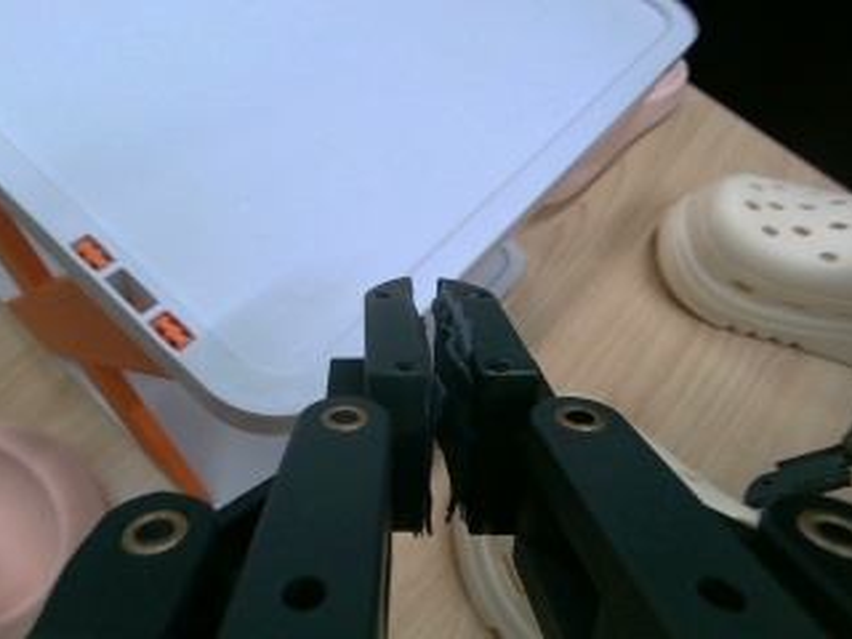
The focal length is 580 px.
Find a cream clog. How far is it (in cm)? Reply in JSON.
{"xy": [797, 262], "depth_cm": 34.0}
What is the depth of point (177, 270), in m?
0.130
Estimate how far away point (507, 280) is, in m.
0.354
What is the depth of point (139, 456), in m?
0.272
